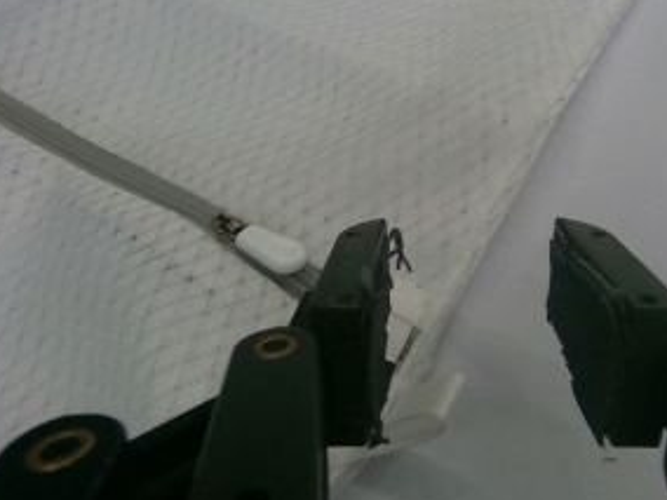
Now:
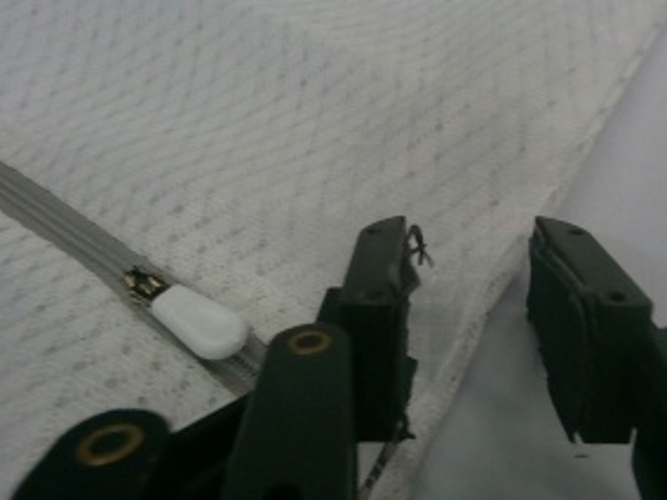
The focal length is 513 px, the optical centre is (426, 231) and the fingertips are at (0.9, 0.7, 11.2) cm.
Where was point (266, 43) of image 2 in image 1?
[306, 60]
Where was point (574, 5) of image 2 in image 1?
[537, 29]
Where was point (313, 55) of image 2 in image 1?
[343, 68]
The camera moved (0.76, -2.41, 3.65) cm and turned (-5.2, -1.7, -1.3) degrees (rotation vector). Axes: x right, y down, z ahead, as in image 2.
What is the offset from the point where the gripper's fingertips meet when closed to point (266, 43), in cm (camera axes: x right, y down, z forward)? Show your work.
Match in image 1: (306, 60)
Lens distortion: small
Without the rotation = (306, 60) rotated by (5.2, 1.7, 1.3) degrees = (323, 5)
Disparity in x = 323 − 266 = 57 px
Pixels from centre = 323 − 426 = -103 px
Depth = (focal length × move right − pixels from centre × move ahead) ÷ disparity = (513 × 0.76 − (-103) × 3.65) ÷ 57 = (389.88 − (-375.95)) ÷ 57 = 765.83 ÷ 57 = 13.4 cm
Right of the camera = (x − centre x) × depth ÷ focal length = (266 − 426) × 13.4 ÷ 513 = -4.2 cm
Down from the camera = (y − centre y) × depth ÷ focal length = (43 − 231) × 13.4 ÷ 513 = -4.9 cm
Offset = (right, down, depth) − fingertips = (-4.2, -4.9, 13.4) − (0.9, 0.7, 11.2) = (-5.1, -5.6, 2.2) cm
If I closed now, would that point be between the fingertips? no
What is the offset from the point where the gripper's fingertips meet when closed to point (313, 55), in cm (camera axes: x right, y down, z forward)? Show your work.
Match in image 1: (343, 68)
Lens distortion: small
Without the rotation = (343, 68) rotated by (5.2, 1.7, 1.3) degrees = (360, 14)
Disparity in x = 360 − 313 = 47 px
Pixels from centre = 360 − 426 = -66 px
Depth = (focal length × move right − pixels from centre × move ahead) ÷ disparity = (513 × 0.76 − (-66) × 3.65) ÷ 47 = (389.88 − (-240.9)) ÷ 47 = 630.78 ÷ 47 = 13.4 cm
Right of the camera = (x − centre x) × depth ÷ focal length = (313 − 426) × 13.4 ÷ 513 = -3.0 cm
Down from the camera = (y − centre y) × depth ÷ focal length = (55 − 231) × 13.4 ÷ 513 = -4.6 cm
Offset = (right, down, depth) − fingertips = (-3.0, -4.6, 13.4) − (0.9, 0.7, 11.2) = (-3.9, -5.3, 2.2) cm
If I closed now, would that point be between the fingertips? no
